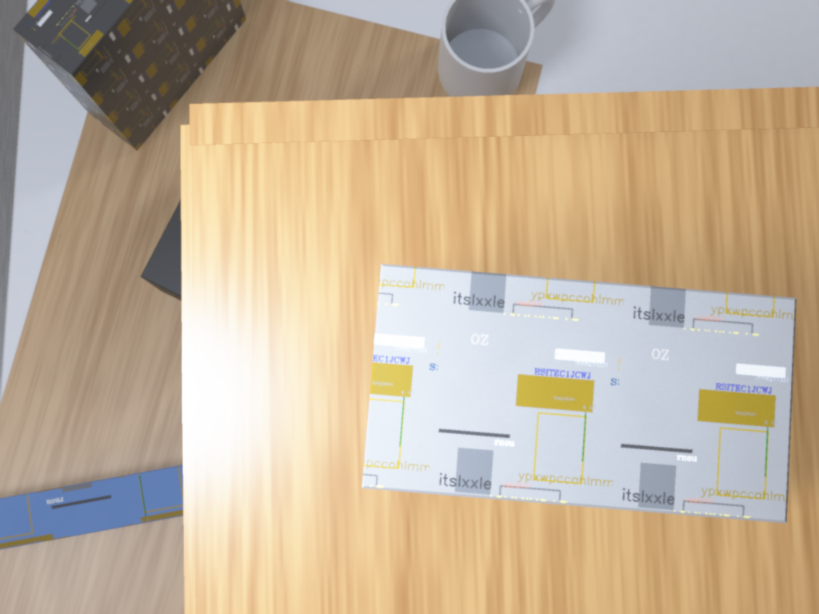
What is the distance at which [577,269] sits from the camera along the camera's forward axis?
1.518 feet

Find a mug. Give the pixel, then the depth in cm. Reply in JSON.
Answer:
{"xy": [487, 45], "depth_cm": 111.6}

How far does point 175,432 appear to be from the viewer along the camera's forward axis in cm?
107.6

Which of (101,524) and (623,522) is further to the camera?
(101,524)

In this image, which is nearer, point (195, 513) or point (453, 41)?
point (195, 513)

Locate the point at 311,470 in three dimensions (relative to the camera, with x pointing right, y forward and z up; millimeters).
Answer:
(-36, 453, -60)

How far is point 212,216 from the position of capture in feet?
1.52

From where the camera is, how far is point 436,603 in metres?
0.45

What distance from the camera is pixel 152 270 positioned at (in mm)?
1004

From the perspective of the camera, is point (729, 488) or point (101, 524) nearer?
point (729, 488)

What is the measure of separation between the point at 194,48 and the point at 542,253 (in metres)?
0.67

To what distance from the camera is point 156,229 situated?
109.8cm

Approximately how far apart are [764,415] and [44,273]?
32.90 inches

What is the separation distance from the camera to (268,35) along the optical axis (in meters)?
1.12

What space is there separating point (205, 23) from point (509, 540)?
0.71 m

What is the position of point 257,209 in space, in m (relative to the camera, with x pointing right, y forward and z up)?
(-0.058, 0.465, 0.037)

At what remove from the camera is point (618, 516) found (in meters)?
0.45

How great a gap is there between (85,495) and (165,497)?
0.07 meters
